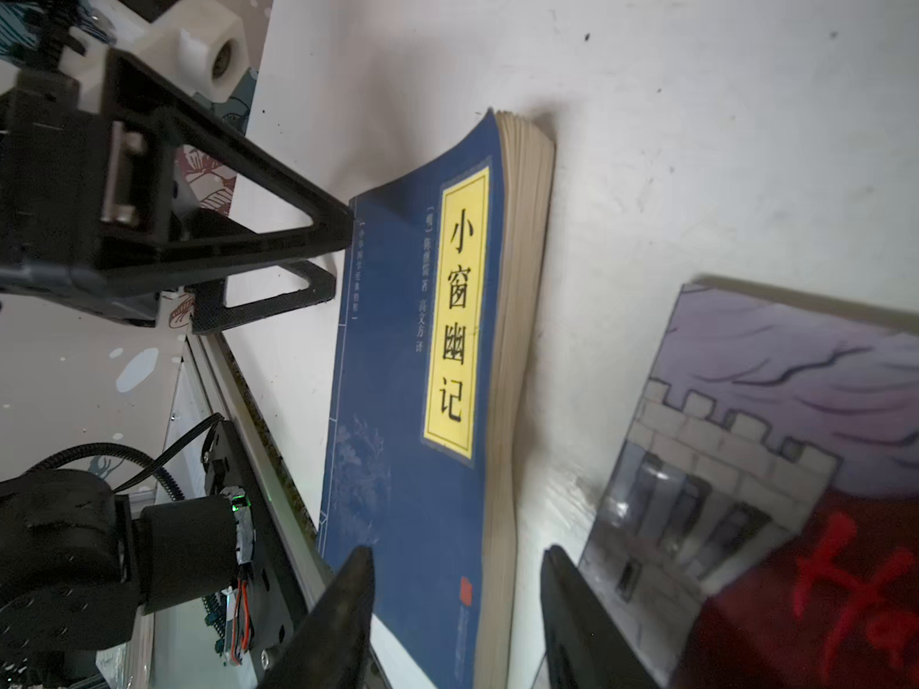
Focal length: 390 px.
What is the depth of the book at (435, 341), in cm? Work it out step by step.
Real size ~ 18.3 cm
Edge pixels: (408, 652), (453, 148)
Size in pixels = sqrt((453 - 408)**2 + (652 - 148)**2) = 506 px
Distance from the camera = focal length * real size / size in pixels = 390 * 18.3 / 506 = 14.1 cm
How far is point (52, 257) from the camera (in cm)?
10.4
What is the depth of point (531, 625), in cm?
13.0
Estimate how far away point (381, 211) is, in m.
0.191
